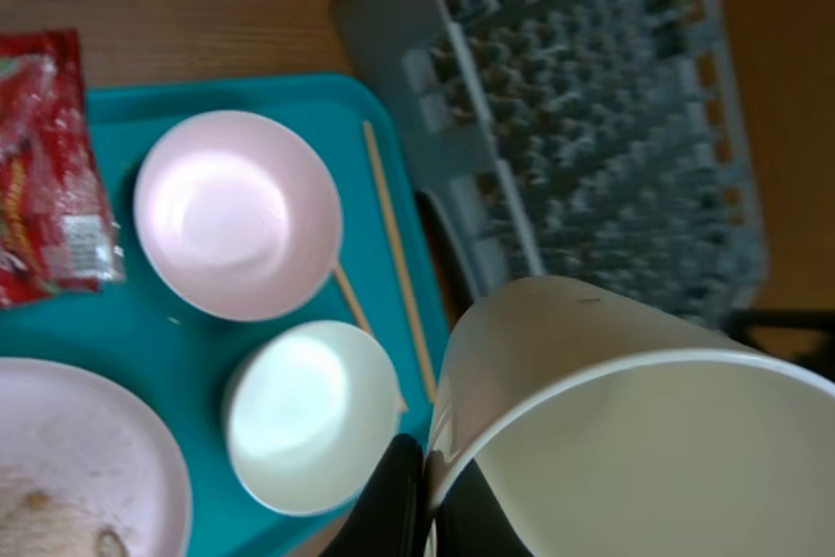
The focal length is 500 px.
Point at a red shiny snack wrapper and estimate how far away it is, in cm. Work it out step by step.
Pixel: (50, 249)
Edge pixels: (8, 35), (57, 292)
Size in the image = sqrt((57 - 8)^2 + (292 - 35)^2) = 262 px
Actual size ≈ 12.6 cm
Distance = focal length * actual size / size in the image = 500 * 12.6 / 262 = 24.0 cm
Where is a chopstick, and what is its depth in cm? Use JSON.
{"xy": [367, 124], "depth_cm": 39.4}
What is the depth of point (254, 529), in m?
0.33
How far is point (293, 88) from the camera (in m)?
0.35
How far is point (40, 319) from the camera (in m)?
0.26
